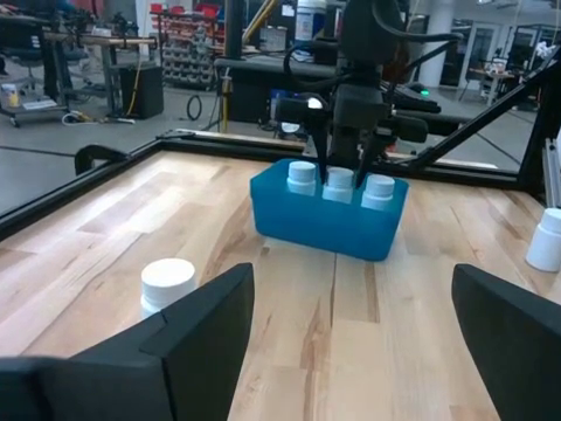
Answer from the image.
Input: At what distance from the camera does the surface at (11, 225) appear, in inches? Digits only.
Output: 19.0
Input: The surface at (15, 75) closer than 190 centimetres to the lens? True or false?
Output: false
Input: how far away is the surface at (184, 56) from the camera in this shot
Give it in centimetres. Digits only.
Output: 399.3
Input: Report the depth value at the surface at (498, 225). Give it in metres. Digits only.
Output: 0.567
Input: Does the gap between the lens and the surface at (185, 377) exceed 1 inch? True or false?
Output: true
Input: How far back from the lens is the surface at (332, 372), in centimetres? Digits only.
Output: 31.1
